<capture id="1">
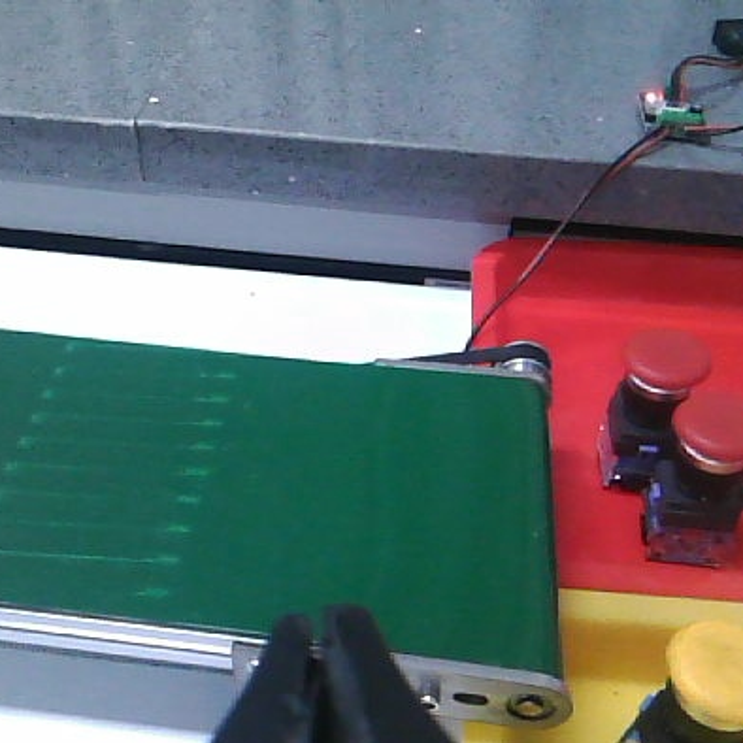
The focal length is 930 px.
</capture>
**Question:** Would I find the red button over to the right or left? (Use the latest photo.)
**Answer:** right

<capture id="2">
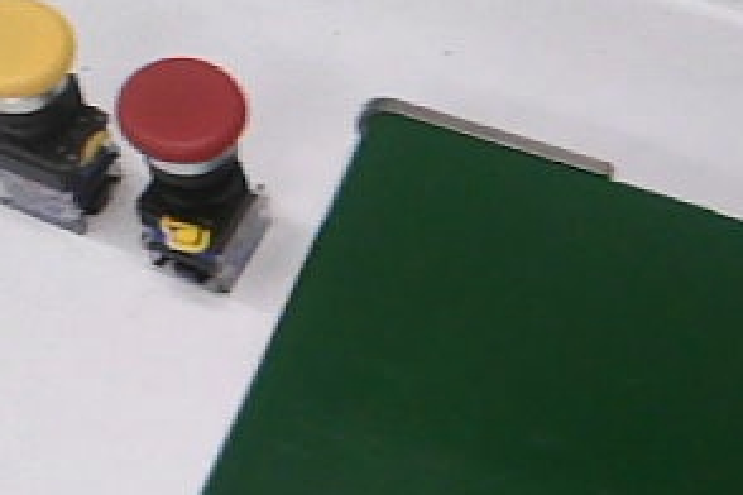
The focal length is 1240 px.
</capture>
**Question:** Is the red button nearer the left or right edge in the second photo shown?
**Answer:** left

